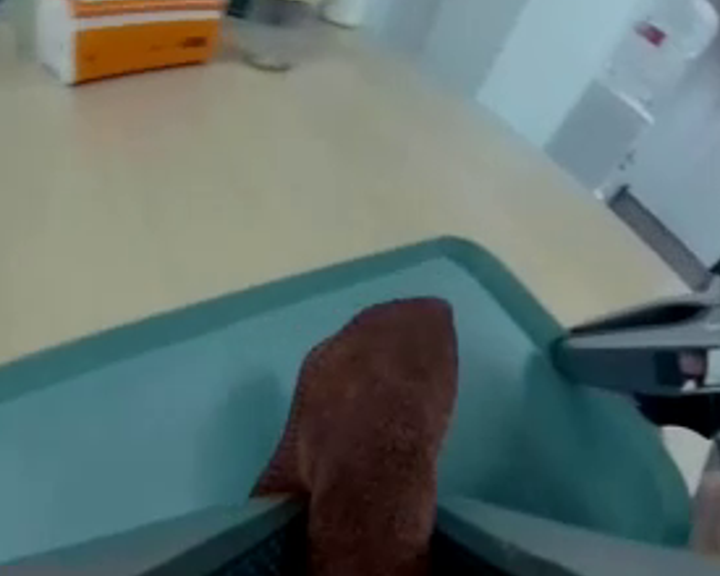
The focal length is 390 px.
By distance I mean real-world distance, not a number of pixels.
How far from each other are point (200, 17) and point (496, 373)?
406 millimetres

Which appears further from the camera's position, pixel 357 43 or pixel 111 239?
pixel 357 43

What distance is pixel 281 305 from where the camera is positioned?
0.648 ft

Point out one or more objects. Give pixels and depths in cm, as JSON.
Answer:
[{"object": "cloth", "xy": [380, 433], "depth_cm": 9.2}, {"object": "tray", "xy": [69, 417], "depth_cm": 12.9}]

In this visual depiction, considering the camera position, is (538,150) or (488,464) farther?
(538,150)

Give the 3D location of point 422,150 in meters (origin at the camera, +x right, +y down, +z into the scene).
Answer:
(0.065, -0.142, 0.395)

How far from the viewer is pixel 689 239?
325.4cm

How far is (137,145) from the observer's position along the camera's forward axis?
0.825ft

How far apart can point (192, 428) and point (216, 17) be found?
0.393 meters

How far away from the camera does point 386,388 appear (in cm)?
9.9

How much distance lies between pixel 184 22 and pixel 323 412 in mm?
395

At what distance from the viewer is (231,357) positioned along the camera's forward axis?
6.72 inches

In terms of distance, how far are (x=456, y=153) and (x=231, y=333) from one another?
0.343 meters

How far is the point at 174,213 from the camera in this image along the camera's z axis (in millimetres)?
219

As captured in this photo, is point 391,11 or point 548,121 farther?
point 548,121

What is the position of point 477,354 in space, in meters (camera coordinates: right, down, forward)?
(0.068, 0.038, 0.219)

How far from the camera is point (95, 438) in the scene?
128mm

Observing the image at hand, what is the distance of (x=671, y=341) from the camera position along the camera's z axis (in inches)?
6.77
